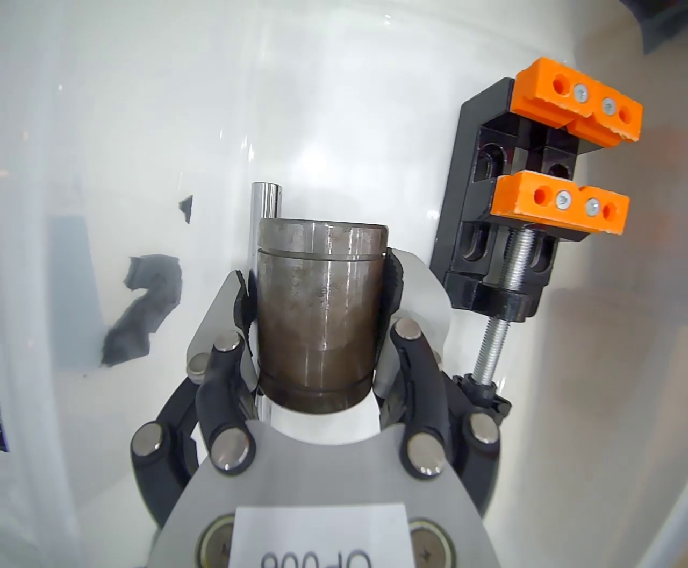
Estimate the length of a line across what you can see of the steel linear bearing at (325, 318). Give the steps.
True size ≈ 6.8 cm
Endpoints: (320, 414), (332, 221)
Apparent size = sqrt((332 - 320)^2 + (414 - 221)^2) = 193 px
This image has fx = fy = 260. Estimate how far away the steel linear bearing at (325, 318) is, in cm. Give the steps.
Depth = focal length * true size / apparent size = 260 * 6.8 / 193 = 9.2 cm
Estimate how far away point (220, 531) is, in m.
0.049
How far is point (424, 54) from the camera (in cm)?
12.5
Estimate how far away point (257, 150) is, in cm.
12.4
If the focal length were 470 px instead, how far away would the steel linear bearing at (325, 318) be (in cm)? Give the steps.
Depth = focal length * true size / apparent size = 470 * 6.8 / 193 = 16.6 cm
